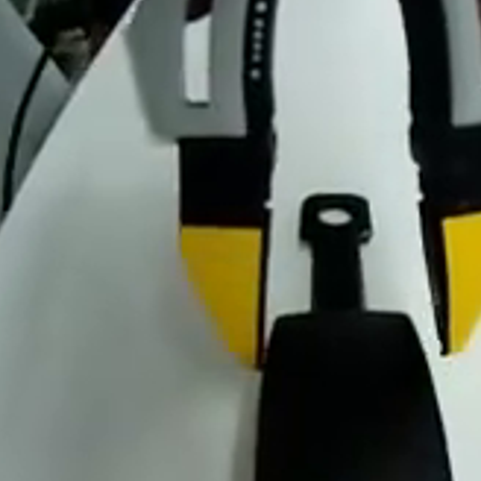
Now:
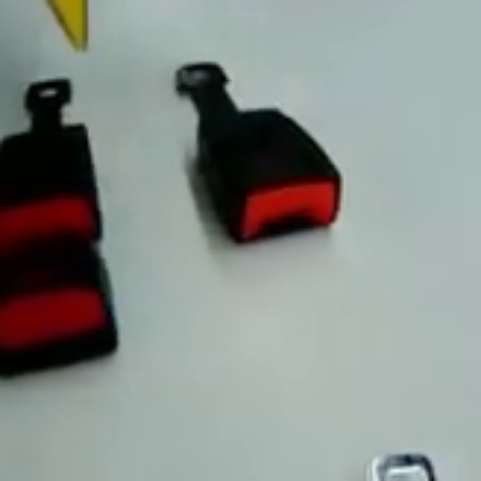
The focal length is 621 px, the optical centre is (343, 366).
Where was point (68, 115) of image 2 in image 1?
[368, 266]
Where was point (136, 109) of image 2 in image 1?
hidden
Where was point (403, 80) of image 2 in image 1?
out of view
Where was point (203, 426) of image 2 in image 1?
out of view
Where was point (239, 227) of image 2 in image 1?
out of view
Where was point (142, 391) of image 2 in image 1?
out of view
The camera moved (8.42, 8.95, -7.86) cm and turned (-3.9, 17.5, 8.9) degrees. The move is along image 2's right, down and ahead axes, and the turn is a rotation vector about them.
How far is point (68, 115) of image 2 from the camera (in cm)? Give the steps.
In image 1: (368, 266)
Lens distortion: too large to triangulate
Depth: about 29.8 cm
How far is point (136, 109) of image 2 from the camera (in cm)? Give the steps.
In image 1: hidden, so can't triangulate
Depth: about 30.8 cm
